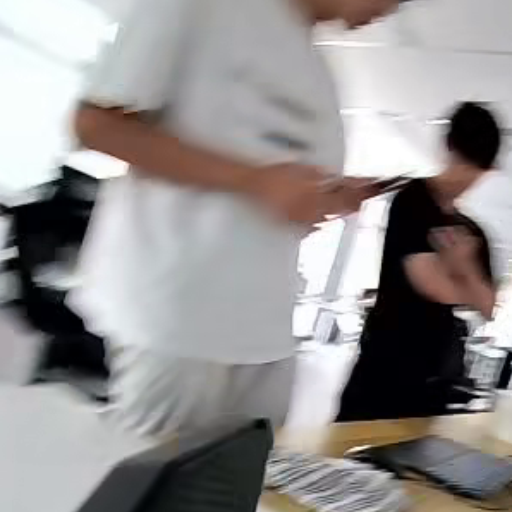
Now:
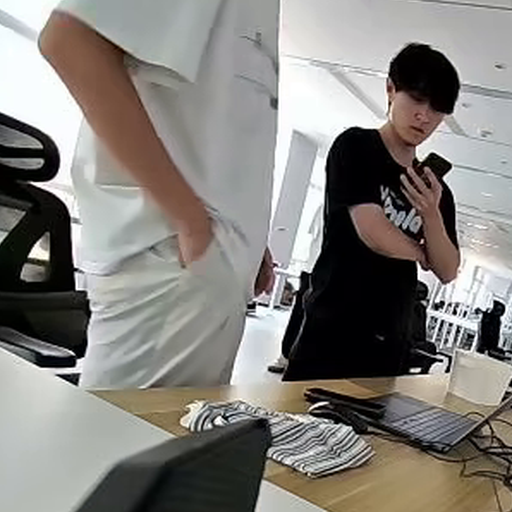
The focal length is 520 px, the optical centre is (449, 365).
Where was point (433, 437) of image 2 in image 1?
[469, 482]
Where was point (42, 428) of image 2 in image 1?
[100, 471]
